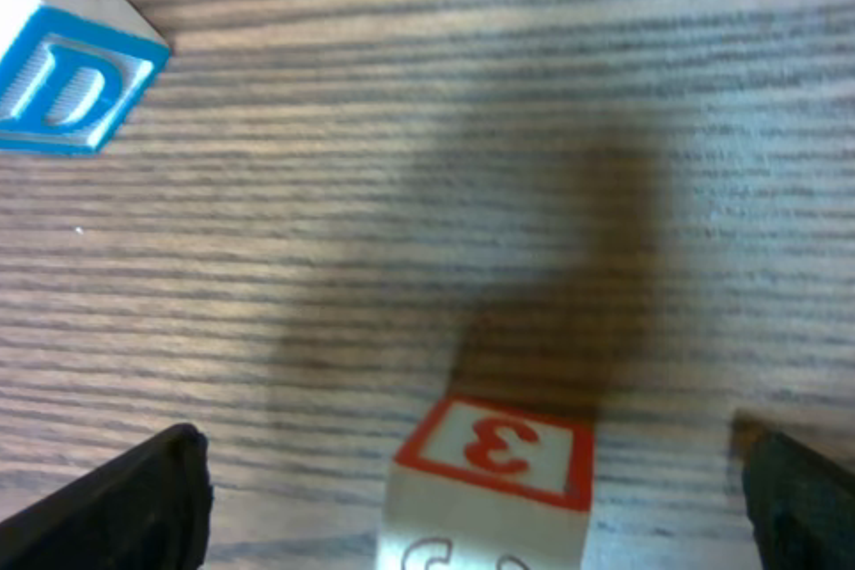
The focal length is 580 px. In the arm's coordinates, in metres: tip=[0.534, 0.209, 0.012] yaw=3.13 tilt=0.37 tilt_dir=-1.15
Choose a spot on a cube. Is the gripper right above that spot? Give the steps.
Cube: at (488, 499)
Where the gripper would land: (488, 459)
Offset right in the picture ≈ 0.002 m
Offset up in the picture ≈ 0.000 m
Picture right, in the arm's axes = (cos(yaw), sin(yaw)) = (cos(3.13), sin(3.13)) = (-1.000, 0.012)
Picture up, in the arm's axes = (-sin(yaw), cos(yaw)) = (-0.012, -1.000)
Move = offset right × picture right + offset up × picture up = 0.002 × (-1.000, 0.012) + 0.000 × (-0.012, -1.000) = (-0.002, 0.000) m
Target = tip + move = (0.534, 0.209) + (-0.002, 0.000) = (0.532, 0.209) m
Length of the move = √((-0.002)² + 0.000²) = 0.002 m
Lined up (within 0.02 m)? 0.002 < 0.02, so yes
